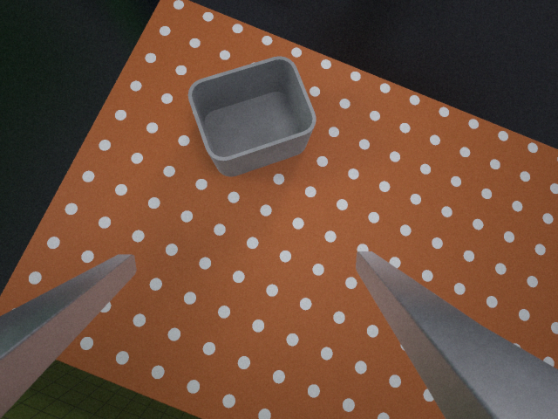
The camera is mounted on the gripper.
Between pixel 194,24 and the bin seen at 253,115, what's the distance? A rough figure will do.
20 centimetres
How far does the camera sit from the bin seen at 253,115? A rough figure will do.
46 centimetres
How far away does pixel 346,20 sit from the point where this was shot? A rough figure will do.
154 centimetres
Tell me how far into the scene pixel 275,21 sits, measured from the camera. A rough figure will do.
152 centimetres
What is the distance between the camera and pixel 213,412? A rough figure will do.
40 centimetres
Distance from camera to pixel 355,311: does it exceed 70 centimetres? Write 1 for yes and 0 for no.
0
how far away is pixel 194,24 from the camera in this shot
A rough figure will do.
48 centimetres
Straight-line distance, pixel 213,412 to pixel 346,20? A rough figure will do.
183 centimetres
